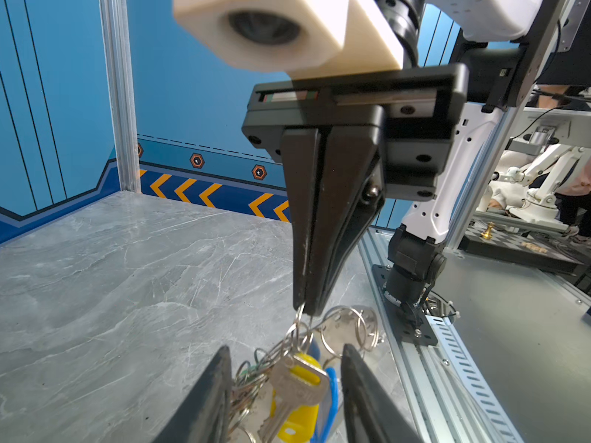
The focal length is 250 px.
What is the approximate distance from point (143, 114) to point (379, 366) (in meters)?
0.830

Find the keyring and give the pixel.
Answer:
(349, 329)

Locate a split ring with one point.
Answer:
(299, 321)

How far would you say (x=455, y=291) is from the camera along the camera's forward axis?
578mm

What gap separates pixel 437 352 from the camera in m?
0.413

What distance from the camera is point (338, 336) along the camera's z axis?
5.06 inches

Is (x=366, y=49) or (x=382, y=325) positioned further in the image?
(x=382, y=325)

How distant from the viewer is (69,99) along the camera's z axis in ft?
1.821

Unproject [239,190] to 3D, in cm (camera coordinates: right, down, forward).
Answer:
(-17.8, -9.2, 77.8)

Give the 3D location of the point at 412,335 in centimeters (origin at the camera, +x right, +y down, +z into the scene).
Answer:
(19.4, 17.7, 42.6)

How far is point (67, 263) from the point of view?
1.402 feet

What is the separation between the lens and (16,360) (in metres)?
0.281

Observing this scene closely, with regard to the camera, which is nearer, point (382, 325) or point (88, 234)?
point (382, 325)

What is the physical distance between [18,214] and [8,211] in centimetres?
1.8

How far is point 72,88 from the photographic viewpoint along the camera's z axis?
558mm

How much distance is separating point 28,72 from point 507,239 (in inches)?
51.55

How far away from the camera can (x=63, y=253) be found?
0.448m

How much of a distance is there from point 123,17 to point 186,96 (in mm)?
223

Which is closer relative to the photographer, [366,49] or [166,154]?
[366,49]

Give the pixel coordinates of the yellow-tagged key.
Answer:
(297, 387)
